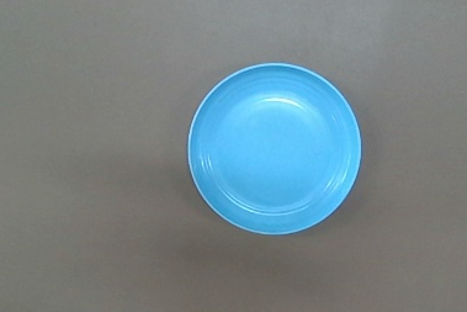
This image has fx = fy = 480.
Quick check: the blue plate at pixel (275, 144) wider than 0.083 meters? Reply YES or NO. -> YES
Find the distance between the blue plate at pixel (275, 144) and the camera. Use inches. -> 22.1 inches
